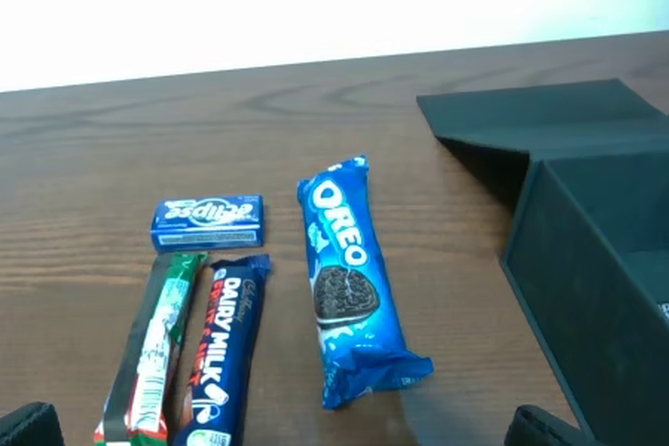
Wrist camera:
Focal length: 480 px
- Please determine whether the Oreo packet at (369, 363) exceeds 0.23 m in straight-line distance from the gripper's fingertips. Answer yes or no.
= No
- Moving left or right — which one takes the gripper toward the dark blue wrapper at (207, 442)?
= left
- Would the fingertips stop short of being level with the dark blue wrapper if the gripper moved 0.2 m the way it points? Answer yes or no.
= No
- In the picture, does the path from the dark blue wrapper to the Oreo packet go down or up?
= up
